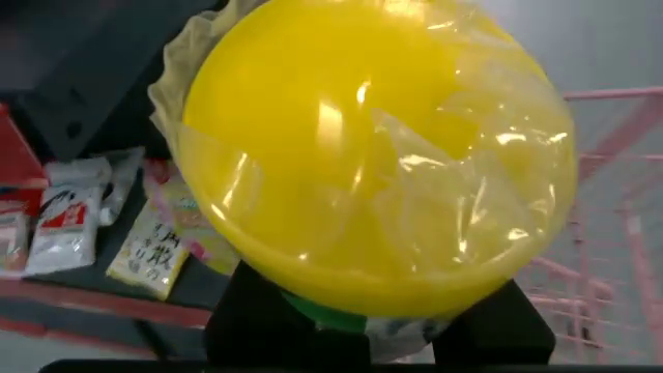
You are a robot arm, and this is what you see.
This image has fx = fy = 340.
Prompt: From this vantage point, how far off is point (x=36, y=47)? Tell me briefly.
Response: The camera is separated from point (x=36, y=47) by 0.163 m.

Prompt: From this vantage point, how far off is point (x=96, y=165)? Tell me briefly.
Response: The camera is separated from point (x=96, y=165) by 0.656 m.

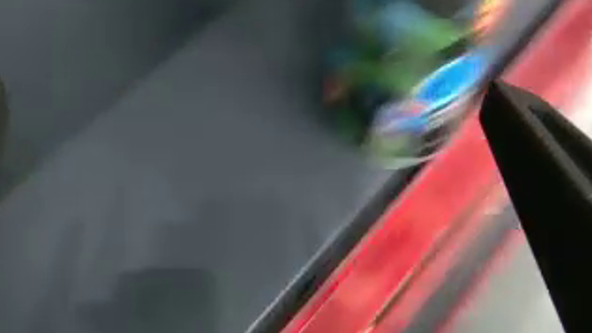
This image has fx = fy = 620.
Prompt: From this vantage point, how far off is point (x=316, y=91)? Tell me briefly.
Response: The camera is separated from point (x=316, y=91) by 0.328 m.

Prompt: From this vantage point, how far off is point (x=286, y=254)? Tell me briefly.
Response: The camera is separated from point (x=286, y=254) by 0.280 m.

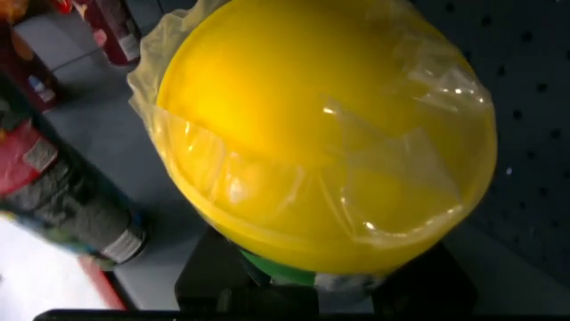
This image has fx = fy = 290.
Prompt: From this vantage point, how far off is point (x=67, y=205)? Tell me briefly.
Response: The camera is separated from point (x=67, y=205) by 0.197 m.

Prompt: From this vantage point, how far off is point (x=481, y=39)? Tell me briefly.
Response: The camera is separated from point (x=481, y=39) by 0.196 m.

